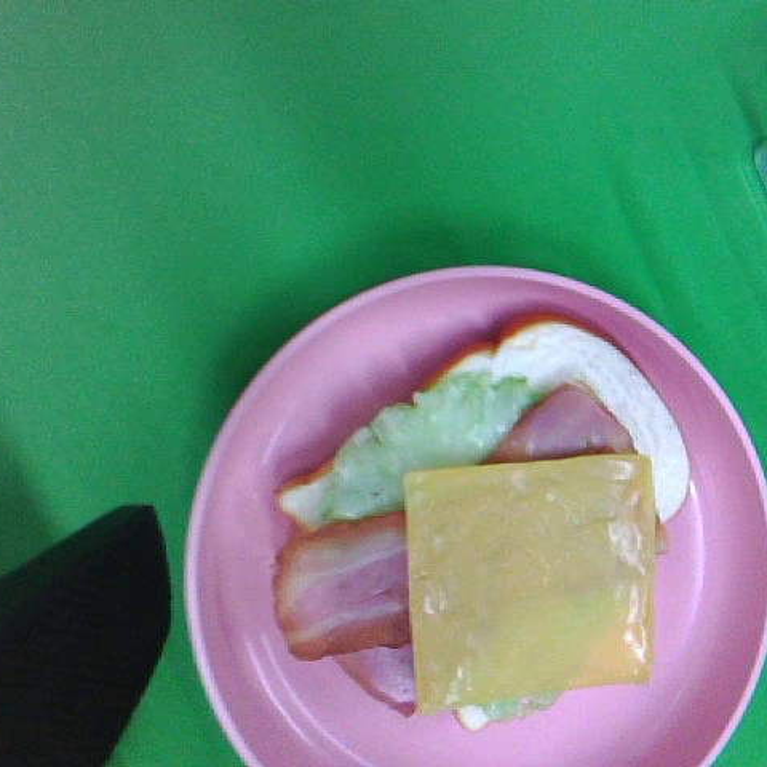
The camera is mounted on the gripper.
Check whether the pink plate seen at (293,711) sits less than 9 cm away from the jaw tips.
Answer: nope
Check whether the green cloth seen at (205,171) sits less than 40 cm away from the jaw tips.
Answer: yep
